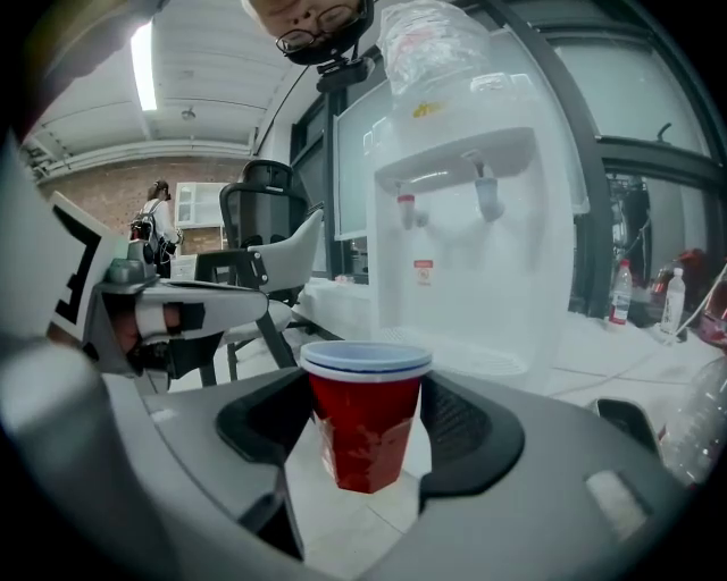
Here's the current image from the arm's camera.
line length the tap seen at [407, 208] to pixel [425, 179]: 7.1 cm
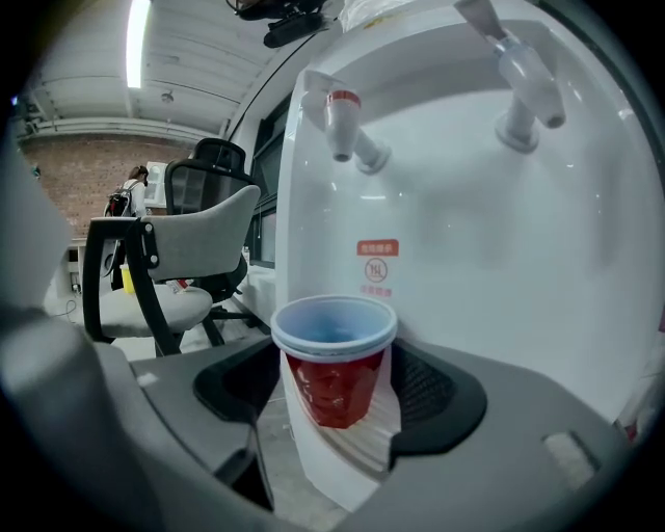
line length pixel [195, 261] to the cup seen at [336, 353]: 37.1 cm
